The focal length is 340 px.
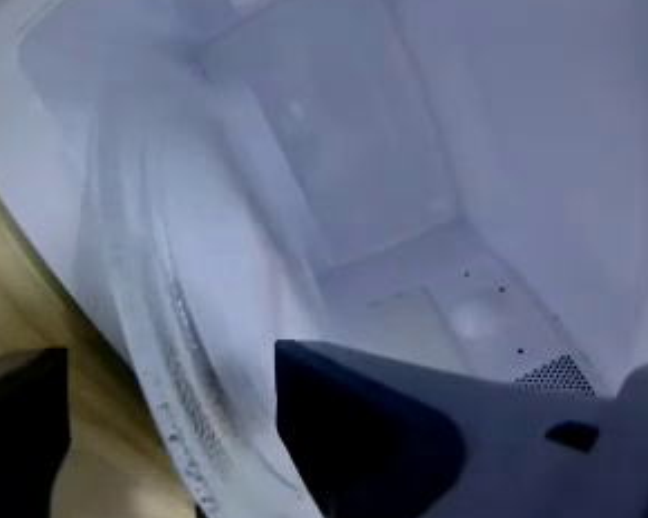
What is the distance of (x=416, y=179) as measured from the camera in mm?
370

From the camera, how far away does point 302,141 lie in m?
0.34

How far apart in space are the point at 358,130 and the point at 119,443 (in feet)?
1.05

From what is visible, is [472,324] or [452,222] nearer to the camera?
[472,324]

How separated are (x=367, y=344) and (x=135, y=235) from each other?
0.850 feet

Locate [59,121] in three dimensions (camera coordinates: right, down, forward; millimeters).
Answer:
(-64, -34, 62)

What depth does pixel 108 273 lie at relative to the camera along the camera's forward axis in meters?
0.09

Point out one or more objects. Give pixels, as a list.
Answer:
- clear glass turntable plate (173, 266)

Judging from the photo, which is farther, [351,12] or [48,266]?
[351,12]

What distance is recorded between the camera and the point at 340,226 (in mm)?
394

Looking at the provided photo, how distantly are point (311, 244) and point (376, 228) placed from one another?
7.3 cm

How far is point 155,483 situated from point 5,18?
0.564 ft

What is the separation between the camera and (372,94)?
316 millimetres

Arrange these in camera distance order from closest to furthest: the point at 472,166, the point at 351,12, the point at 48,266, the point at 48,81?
the point at 48,81
the point at 48,266
the point at 351,12
the point at 472,166

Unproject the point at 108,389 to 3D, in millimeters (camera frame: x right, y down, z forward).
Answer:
(-73, 53, 106)

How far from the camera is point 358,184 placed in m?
0.37

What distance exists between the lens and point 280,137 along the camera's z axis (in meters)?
0.33

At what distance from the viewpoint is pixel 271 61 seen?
28.3 cm
